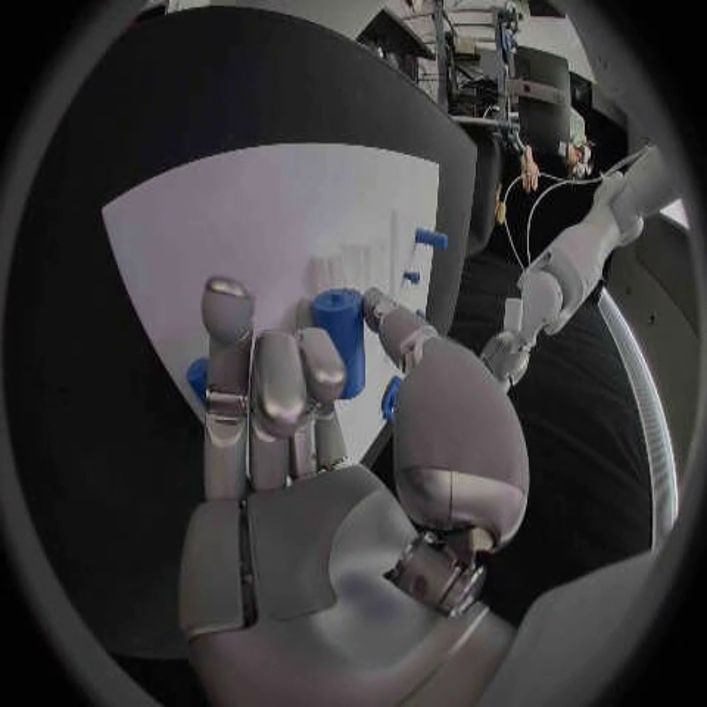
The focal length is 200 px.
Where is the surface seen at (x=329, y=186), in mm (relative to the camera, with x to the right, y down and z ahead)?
(-15, -99, 128)

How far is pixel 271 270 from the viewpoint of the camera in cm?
11.8

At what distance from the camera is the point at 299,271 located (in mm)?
136

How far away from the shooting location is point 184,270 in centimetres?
7.7

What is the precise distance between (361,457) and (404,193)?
35.9 cm

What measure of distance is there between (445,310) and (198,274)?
0.659m

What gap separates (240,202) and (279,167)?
0.100 feet

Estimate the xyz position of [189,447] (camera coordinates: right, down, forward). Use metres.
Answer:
(-0.111, 0.053, 0.106)

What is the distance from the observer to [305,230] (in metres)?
0.127

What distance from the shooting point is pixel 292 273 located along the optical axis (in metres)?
0.131

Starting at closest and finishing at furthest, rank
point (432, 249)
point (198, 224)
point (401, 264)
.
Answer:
point (198, 224)
point (401, 264)
point (432, 249)

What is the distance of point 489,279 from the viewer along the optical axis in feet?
5.926

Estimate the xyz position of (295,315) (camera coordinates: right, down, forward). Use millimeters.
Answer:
(-40, -22, 145)

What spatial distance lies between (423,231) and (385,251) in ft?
0.243

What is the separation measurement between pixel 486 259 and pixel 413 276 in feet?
8.857

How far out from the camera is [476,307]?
1.493 meters

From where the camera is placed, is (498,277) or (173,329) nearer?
(173,329)

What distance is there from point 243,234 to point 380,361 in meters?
0.229

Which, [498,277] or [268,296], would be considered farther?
[498,277]

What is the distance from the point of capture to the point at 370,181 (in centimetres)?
15.8

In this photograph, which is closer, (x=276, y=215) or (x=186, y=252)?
(x=186, y=252)

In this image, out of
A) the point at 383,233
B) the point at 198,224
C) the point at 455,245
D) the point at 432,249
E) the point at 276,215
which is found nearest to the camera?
the point at 198,224

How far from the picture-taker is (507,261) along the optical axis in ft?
6.874
